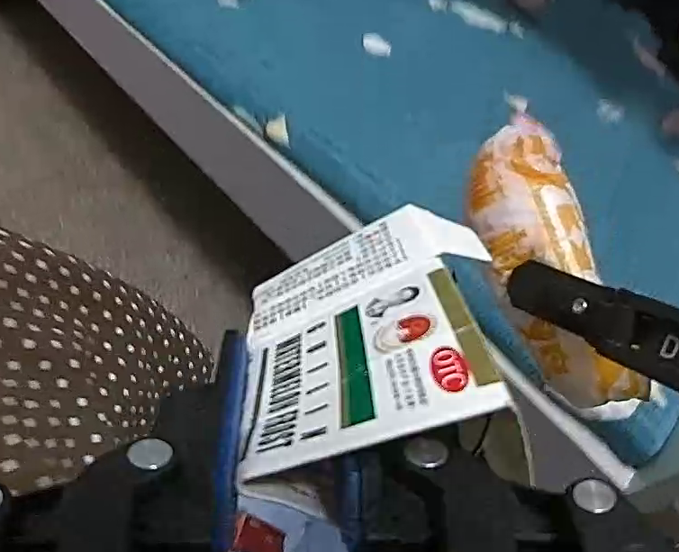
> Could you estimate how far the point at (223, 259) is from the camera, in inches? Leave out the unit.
38.6
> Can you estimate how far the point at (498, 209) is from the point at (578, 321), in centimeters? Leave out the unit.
7.1
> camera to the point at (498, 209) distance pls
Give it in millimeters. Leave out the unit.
211
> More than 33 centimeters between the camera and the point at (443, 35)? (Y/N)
Y
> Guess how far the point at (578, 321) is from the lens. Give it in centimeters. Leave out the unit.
15.3
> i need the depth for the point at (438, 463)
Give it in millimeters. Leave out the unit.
78
